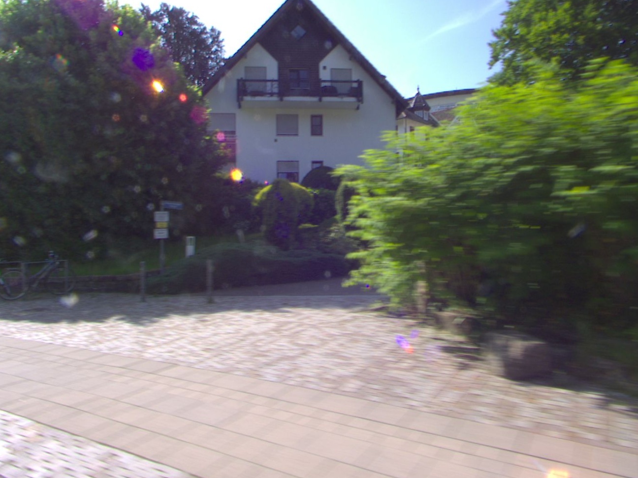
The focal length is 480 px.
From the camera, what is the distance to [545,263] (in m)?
5.95

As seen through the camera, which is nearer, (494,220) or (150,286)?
(494,220)

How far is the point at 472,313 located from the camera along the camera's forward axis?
651 centimetres

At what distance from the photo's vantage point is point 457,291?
709 centimetres

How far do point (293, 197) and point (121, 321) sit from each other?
761cm

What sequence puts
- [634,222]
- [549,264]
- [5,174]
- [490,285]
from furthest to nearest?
[5,174] > [490,285] > [549,264] > [634,222]

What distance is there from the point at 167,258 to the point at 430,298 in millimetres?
9079

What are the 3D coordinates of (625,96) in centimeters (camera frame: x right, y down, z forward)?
(289, -129, 458)

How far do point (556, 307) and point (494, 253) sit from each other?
1417 mm

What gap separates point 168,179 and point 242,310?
9508 millimetres

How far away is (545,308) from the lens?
635cm

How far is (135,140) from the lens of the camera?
1589 centimetres

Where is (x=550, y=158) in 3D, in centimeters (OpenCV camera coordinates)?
(242, -81, 509)

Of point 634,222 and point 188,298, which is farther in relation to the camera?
point 188,298

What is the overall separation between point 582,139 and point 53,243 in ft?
47.7

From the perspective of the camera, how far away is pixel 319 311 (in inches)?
329

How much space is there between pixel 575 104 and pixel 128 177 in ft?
44.1

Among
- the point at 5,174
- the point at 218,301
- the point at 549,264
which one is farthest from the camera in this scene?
the point at 5,174

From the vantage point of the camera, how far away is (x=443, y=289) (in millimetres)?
6842

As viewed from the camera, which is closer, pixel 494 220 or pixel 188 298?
pixel 494 220

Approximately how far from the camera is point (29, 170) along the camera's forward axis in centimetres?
1401

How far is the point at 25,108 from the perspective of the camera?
44.4ft

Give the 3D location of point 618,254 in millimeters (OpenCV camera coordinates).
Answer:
(3206, 166, 5231)
